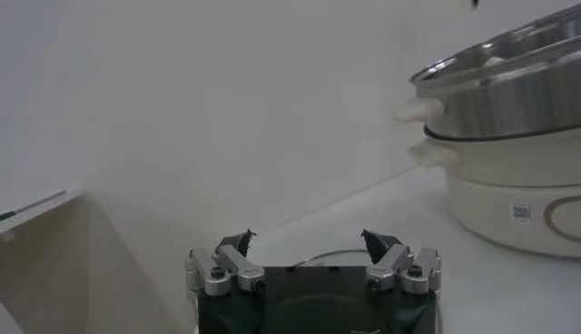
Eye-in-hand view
Query: Which has the larger depth value, pixel (x=460, y=257) or pixel (x=245, y=136)?
Result: pixel (x=245, y=136)
Query: Which has the larger depth value, pixel (x=439, y=59) or pixel (x=467, y=289)?
Result: pixel (x=439, y=59)
Query: Judging from the image, how far is pixel (x=439, y=59) from pixel (x=331, y=41)? A rough figure will do.
Result: about 23 centimetres
Query: What is the Euclidean distance between pixel (x=467, y=289) and pixel (x=245, y=136)? A rough figure will do.
Result: about 48 centimetres
Query: Estimate the true distance between pixel (x=10, y=150) and pixel (x=460, y=257). A rough figure will do.
Result: about 85 centimetres
Query: What depth would a depth sensor at the camera report for pixel (x=331, y=41)? A rough figure will do.
Result: about 60 centimetres
Query: Depth estimate for pixel (x=10, y=150), please. A rough figure will do.
Result: about 62 centimetres
